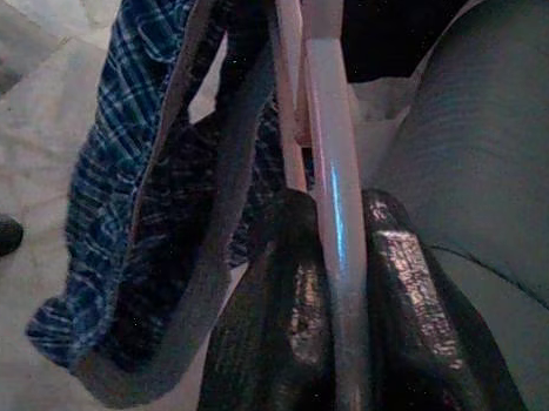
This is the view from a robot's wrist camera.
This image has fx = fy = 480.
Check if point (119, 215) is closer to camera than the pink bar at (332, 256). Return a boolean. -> false
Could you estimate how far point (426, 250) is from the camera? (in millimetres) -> Depth: 68 mm.
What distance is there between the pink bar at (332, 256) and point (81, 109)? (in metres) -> Best guess: 0.893 m.
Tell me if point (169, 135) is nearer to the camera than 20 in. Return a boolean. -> true
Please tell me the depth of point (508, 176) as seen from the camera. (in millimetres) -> About 530 mm.
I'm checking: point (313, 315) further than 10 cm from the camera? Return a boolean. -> false
